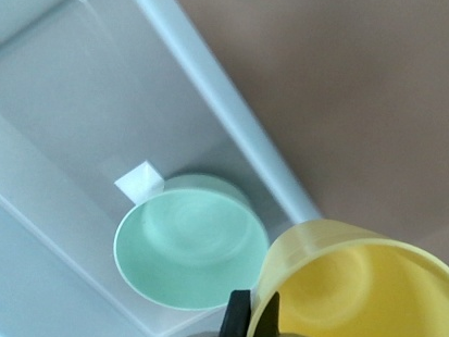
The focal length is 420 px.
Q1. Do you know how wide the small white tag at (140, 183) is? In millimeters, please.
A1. I'd estimate 34 millimeters.

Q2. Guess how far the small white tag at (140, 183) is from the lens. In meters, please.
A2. The camera is 0.352 meters from the small white tag at (140, 183).

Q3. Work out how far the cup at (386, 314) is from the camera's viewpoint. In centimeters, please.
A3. Close to 19.8 centimeters.

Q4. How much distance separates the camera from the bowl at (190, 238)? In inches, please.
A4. 15.0 inches.

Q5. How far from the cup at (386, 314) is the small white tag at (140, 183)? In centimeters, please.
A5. ~23.3 centimeters

